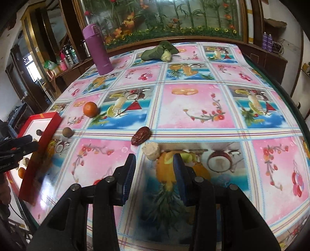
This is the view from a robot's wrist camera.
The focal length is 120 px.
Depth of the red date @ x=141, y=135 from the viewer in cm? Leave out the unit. 16.2
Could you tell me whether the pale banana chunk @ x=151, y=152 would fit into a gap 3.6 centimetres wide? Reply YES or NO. YES
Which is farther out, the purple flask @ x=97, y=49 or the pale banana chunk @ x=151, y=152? purple flask
